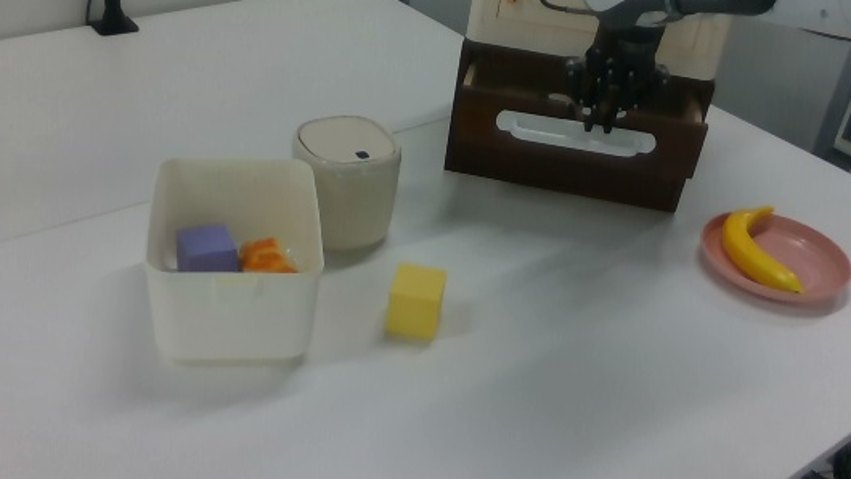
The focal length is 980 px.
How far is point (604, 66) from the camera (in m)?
1.18
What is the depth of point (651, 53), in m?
1.14
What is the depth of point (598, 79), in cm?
119.3
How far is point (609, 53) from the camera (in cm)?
114.4
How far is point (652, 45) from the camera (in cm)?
113.0
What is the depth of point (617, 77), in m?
1.19
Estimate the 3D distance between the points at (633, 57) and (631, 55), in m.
0.003
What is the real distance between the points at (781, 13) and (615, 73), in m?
0.38
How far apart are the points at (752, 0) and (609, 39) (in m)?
0.33
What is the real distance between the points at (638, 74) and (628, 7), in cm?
25.6
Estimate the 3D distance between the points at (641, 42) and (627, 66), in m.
0.06
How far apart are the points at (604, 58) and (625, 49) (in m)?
0.04
